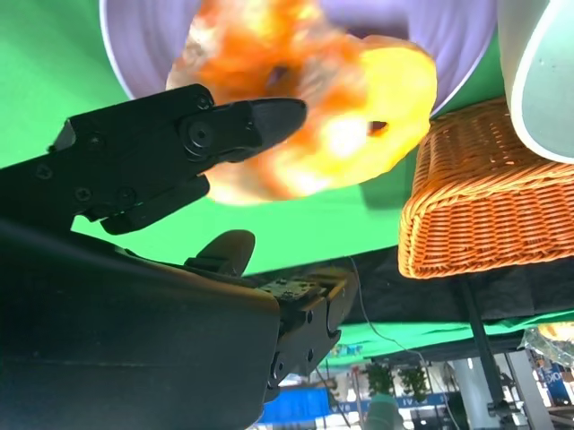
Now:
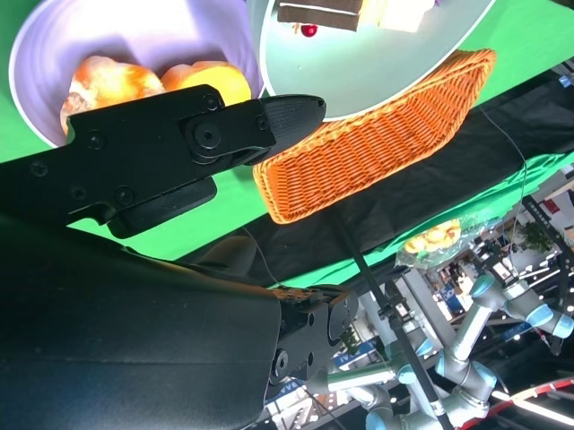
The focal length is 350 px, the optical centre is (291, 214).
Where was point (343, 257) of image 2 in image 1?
[457, 318]
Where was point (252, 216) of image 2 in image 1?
[366, 247]
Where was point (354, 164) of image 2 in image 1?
[535, 224]
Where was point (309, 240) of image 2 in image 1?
[419, 285]
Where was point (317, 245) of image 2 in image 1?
[428, 294]
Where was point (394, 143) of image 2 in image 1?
out of view
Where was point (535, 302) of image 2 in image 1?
out of view
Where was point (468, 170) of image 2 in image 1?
out of view
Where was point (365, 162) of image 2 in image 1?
[553, 225]
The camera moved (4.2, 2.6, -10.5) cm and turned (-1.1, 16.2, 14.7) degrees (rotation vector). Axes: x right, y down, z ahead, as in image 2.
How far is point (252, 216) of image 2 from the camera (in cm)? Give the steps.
Same point in image 1: (366, 247)
Lens distortion: small
With the camera's turn undone = (366, 247) rotated by (1.1, -16.2, -14.7) degrees = (272, 232)
Parallax in x = 272 - 252 = 20 px
Pixels from centre = 272 - 291 = -19 px
Depth = (focal length × move right - pixels from centre × move ahead) / parallax = (350 × 4.2 - (-19) × (-10.5)) / 20 = (1470 - 199.5) / 20 = 1270.5 / 20 = 63.5 cm
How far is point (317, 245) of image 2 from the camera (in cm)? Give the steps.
Same point in image 1: (428, 294)
Lens distortion: small
With the camera's turn undone = (428, 294) rotated by (1.1, -16.2, -14.7) degrees = (337, 259)
Parallax in x = 337 - 317 = 20 px
Pixels from centre = 337 - 291 = 46 px
Depth = (focal length × move right - pixels from centre × move ahead) / parallax = (350 × 4.2 - 46 × (-10.5)) / 20 = (1470 - (-483)) / 20 = 1953 / 20 = 97.7 cm
